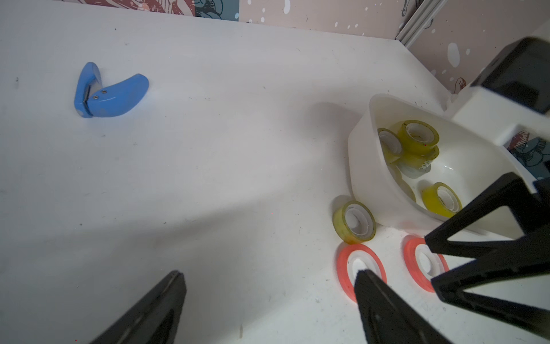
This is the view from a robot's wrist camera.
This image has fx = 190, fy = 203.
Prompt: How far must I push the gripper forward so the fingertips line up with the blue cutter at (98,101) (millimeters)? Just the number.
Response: 127

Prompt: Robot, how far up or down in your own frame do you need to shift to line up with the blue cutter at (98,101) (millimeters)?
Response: 59 up

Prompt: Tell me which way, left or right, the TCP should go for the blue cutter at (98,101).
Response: left

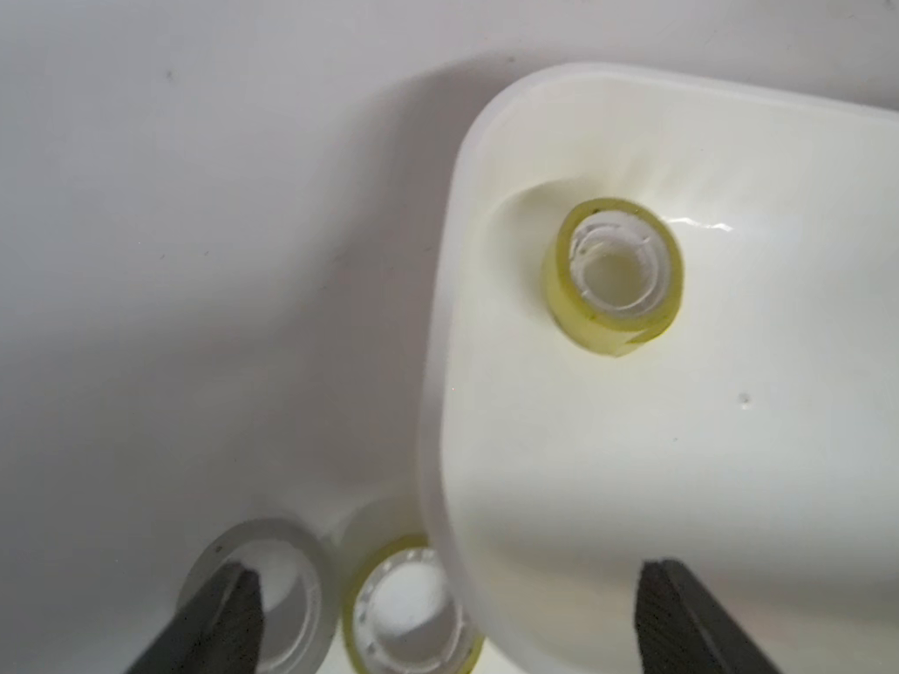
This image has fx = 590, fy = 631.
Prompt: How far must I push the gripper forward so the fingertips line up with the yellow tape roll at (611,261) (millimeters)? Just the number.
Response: 120

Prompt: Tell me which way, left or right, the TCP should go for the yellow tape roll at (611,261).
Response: right

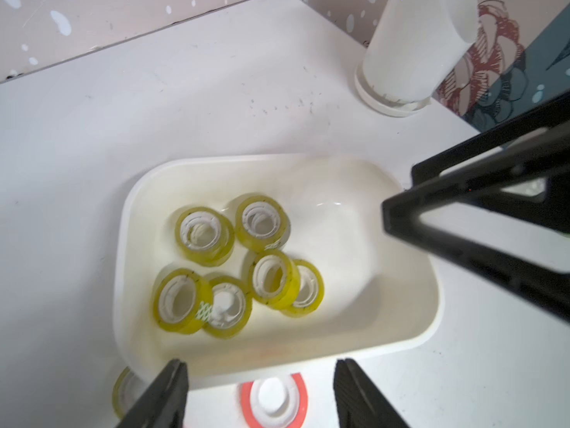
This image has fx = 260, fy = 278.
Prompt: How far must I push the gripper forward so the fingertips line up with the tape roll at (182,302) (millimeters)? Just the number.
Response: 104

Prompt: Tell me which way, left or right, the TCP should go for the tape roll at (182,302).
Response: left

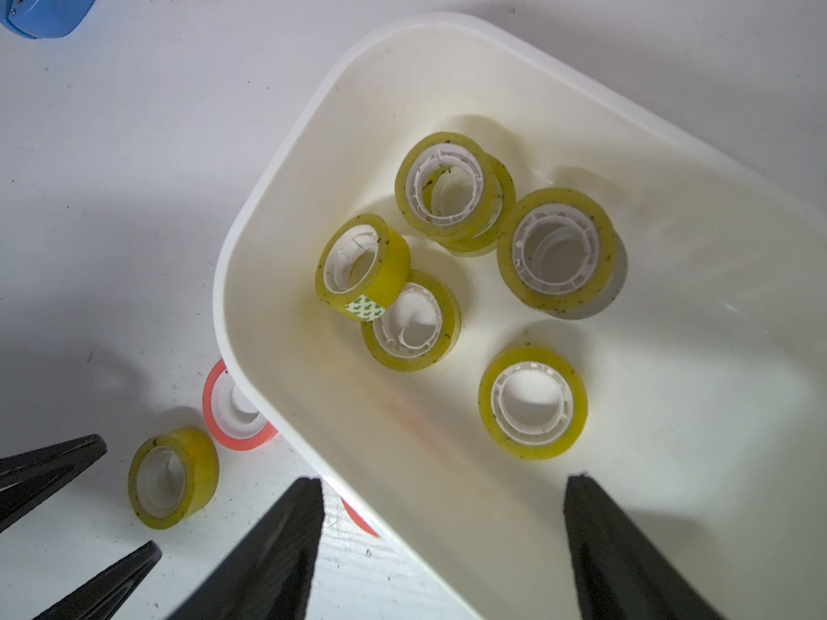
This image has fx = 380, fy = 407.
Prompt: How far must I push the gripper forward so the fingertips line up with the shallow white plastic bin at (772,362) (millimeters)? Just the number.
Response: 75

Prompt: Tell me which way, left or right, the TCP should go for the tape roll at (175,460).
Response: left

